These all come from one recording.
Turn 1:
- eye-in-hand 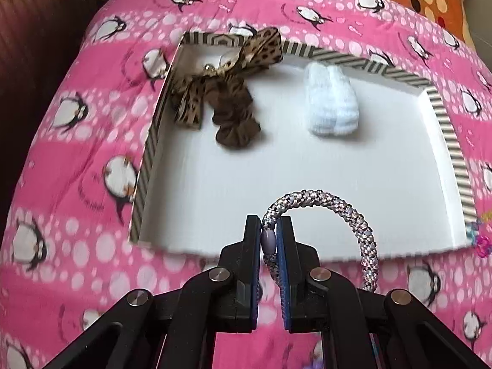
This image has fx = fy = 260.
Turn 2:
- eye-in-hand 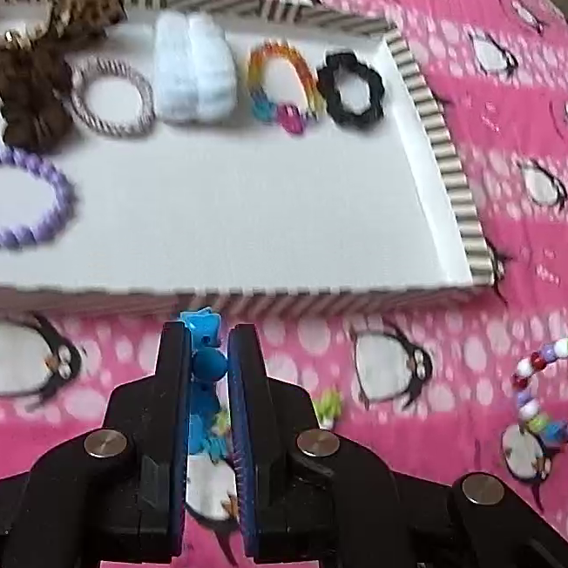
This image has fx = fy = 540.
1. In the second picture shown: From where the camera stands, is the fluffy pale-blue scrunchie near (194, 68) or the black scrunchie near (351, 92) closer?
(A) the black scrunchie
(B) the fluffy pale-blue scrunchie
(B)
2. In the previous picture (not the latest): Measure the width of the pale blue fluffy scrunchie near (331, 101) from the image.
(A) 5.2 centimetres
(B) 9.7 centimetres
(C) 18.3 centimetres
(A)
